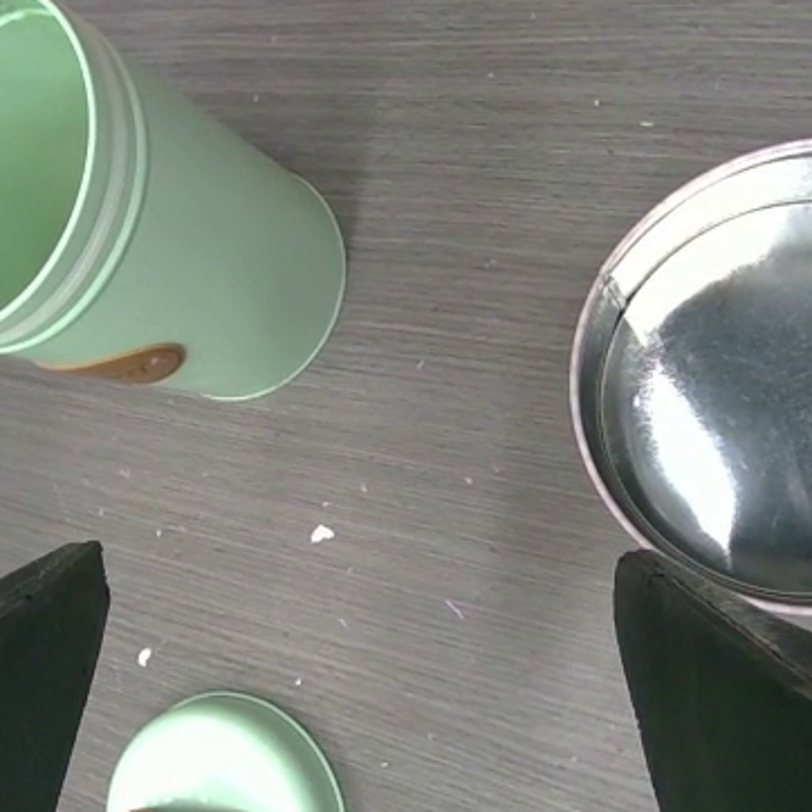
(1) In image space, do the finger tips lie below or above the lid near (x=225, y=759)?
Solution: Above.
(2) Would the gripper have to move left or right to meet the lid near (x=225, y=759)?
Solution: Left.
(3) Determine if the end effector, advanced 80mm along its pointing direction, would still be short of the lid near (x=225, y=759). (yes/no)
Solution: No.
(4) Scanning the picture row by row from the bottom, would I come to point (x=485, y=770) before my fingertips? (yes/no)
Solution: Yes.
